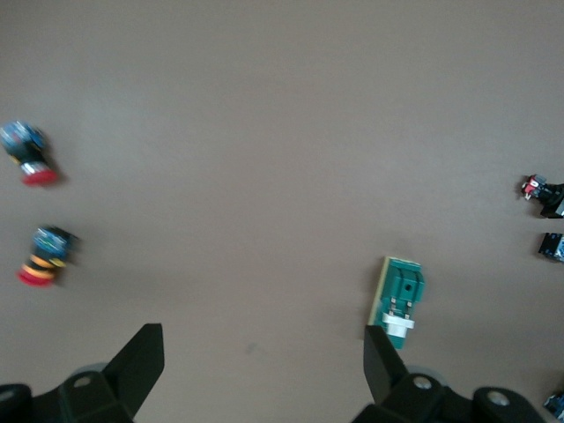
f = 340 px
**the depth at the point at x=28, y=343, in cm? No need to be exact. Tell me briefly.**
The z-distance from the camera to the point at x=28, y=343 is 47cm.

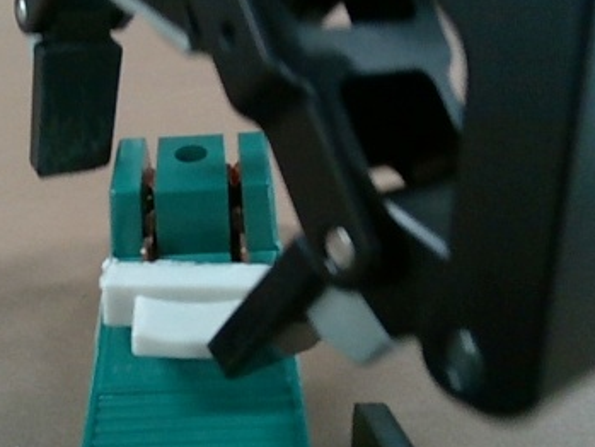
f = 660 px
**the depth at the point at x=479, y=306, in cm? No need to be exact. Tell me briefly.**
The z-distance from the camera to the point at x=479, y=306 is 8cm.

